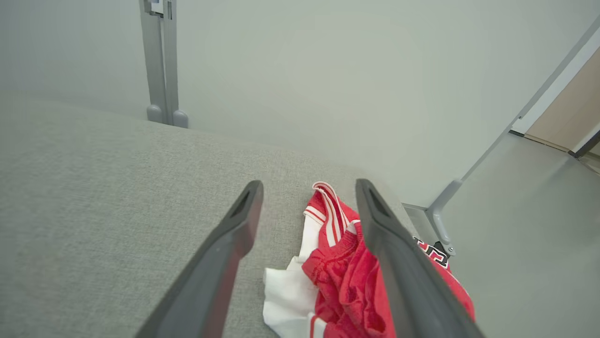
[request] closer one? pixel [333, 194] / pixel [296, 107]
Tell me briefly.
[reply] Checking pixel [333, 194] against pixel [296, 107], the one with less depth is pixel [333, 194].
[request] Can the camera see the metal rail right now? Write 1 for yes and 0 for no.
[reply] 1
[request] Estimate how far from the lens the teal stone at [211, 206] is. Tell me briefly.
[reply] This photo doesn't show any teal stone.
